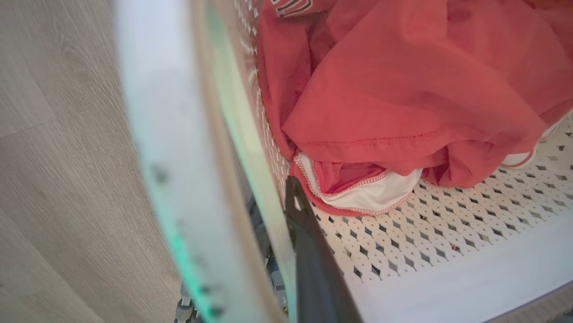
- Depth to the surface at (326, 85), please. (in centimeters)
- 12.5 centimeters
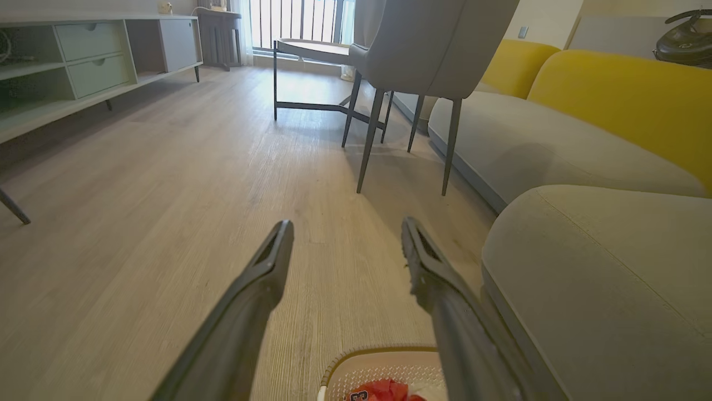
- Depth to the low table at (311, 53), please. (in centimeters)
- 137.2 centimeters
